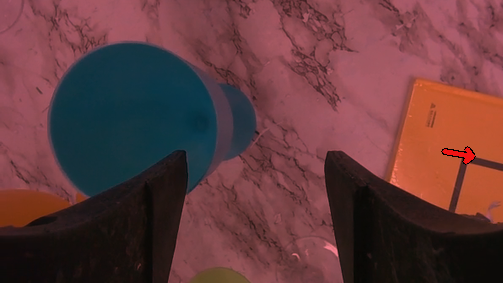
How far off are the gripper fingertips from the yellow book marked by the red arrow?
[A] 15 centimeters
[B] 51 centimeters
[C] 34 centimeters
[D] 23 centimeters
D
